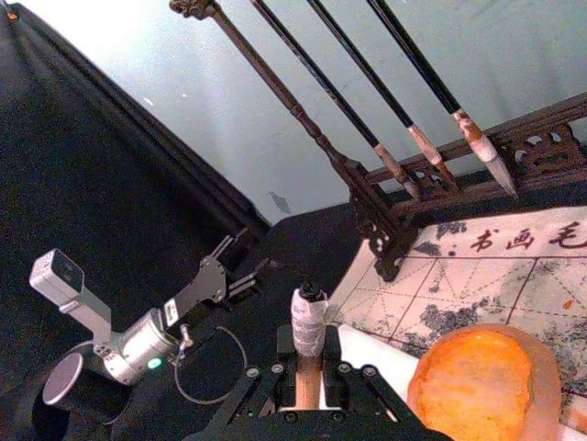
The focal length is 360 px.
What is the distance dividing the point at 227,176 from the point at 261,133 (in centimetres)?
28.5

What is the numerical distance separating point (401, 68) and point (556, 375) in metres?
0.323

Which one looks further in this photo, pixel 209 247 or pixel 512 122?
pixel 209 247

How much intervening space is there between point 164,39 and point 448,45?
19.45 inches

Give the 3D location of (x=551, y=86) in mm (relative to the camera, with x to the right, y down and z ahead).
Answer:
(232, -119, 319)

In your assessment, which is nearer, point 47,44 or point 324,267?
point 324,267

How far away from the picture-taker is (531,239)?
0.969 ft

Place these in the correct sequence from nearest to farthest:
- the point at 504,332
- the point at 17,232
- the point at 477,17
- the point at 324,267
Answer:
1. the point at 504,332
2. the point at 477,17
3. the point at 324,267
4. the point at 17,232

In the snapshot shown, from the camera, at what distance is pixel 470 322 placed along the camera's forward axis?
28.1 centimetres

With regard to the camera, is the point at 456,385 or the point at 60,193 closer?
the point at 456,385

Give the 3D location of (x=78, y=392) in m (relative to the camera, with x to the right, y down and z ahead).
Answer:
(-0.229, 0.185, 0.385)

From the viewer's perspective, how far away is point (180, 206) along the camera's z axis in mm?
941

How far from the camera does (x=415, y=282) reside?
0.366 metres

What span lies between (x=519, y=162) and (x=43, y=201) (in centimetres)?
95.4

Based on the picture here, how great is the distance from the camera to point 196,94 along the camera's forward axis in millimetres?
712

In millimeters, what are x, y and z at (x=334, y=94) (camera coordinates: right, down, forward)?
(36, -105, 300)

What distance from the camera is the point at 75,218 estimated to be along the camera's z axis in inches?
34.17

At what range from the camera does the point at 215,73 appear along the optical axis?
623 mm

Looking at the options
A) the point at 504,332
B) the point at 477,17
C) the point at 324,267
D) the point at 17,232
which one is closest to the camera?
the point at 504,332

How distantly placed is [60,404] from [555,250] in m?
0.489

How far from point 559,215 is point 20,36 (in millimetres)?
1118

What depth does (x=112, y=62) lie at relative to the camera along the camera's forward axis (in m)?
0.825

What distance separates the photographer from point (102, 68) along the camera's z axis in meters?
0.881
